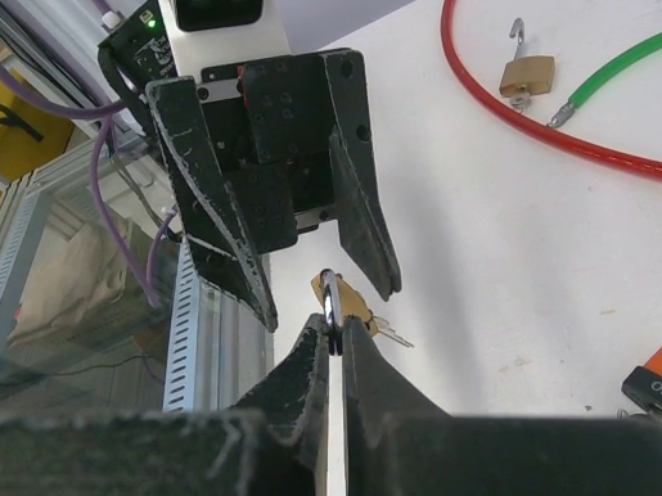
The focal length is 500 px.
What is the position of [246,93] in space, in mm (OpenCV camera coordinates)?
(-41, -75, 245)

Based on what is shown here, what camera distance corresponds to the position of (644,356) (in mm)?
320

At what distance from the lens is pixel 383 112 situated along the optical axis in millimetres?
589

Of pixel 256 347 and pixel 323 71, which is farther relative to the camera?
pixel 256 347

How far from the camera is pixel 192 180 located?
22.5 cm

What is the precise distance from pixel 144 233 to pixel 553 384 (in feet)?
2.627

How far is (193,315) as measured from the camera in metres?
0.539

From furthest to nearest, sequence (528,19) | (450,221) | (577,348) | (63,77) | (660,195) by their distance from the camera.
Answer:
(63,77), (528,19), (450,221), (660,195), (577,348)

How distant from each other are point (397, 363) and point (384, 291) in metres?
0.184

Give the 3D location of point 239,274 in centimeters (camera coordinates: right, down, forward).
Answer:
(-4.3, 1.3, 23.9)

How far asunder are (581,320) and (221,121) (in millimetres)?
279

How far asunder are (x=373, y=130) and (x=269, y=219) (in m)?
0.338

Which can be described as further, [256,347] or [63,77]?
[63,77]

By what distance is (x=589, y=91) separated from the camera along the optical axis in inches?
18.22

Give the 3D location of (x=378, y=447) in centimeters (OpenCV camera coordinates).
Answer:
(0.4, 1.7, 4.2)

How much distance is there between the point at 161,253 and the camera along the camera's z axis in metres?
0.633

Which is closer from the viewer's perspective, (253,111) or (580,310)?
(253,111)

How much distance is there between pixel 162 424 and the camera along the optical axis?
3.4cm

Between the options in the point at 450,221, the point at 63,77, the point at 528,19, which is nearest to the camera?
the point at 450,221

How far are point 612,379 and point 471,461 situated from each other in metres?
0.346

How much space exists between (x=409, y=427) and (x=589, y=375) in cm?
34.7

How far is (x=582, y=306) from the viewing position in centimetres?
35.7

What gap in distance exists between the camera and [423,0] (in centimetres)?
69.2
